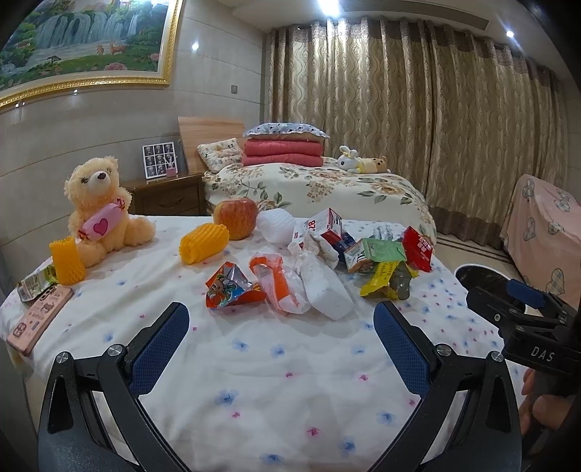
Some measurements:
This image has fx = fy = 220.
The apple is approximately 8.3 centimetres in width.
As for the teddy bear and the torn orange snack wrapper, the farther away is the teddy bear.
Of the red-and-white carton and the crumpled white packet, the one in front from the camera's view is the crumpled white packet.
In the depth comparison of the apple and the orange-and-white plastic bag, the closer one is the orange-and-white plastic bag.
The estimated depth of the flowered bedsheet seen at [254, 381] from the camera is 16.6 centimetres.
